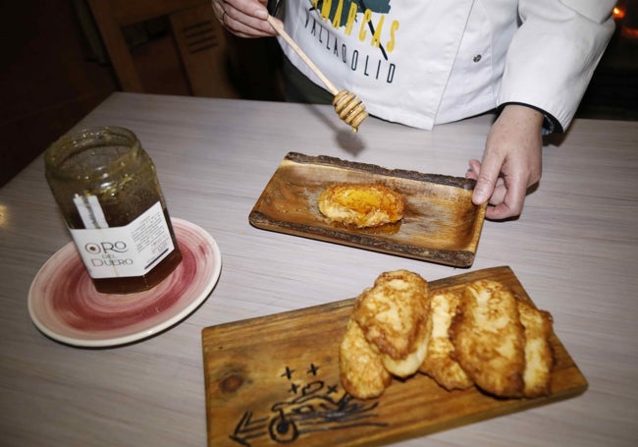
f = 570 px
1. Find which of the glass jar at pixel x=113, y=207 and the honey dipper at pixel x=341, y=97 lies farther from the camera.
the honey dipper
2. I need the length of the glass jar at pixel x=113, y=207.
0.153 m
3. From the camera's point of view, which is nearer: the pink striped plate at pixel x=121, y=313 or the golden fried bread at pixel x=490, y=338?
the golden fried bread
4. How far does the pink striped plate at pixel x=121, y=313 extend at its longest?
0.187 m
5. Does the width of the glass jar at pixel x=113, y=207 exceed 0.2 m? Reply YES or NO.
NO
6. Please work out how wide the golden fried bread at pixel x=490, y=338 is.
0.058 m
